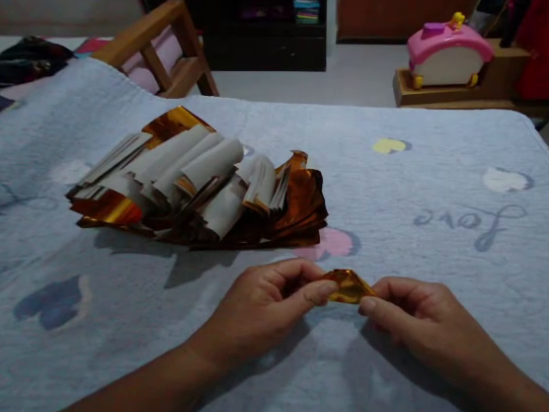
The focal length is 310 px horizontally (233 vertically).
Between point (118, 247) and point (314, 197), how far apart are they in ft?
0.781

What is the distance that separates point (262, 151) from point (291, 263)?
10.97 inches

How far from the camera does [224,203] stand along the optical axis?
31.1cm

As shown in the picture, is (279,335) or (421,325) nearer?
(421,325)

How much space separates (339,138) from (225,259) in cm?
29.7

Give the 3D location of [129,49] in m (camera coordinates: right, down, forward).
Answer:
(-0.285, -0.417, 0.635)

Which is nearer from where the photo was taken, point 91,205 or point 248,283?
point 248,283

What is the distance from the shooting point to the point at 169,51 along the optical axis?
877 millimetres

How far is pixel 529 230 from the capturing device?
0.337 metres

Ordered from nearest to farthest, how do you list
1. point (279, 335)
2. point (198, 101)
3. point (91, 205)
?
1. point (279, 335)
2. point (91, 205)
3. point (198, 101)

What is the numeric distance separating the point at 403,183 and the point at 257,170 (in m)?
0.215

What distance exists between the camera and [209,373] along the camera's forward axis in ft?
0.809

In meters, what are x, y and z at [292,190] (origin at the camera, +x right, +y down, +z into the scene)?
(0.025, -0.027, 0.399)

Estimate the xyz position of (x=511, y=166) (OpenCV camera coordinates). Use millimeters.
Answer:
(351, -76, 401)

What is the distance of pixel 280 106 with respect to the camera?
553mm

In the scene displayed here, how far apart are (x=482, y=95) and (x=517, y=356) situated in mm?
1034

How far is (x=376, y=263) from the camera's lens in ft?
1.104

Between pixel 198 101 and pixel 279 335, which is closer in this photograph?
pixel 279 335

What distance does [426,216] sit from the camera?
1.203ft

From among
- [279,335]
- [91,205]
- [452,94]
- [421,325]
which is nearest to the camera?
[421,325]

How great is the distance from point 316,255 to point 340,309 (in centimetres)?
7.7

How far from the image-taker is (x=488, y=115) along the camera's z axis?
49.1 centimetres

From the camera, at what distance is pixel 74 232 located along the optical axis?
1.482 feet
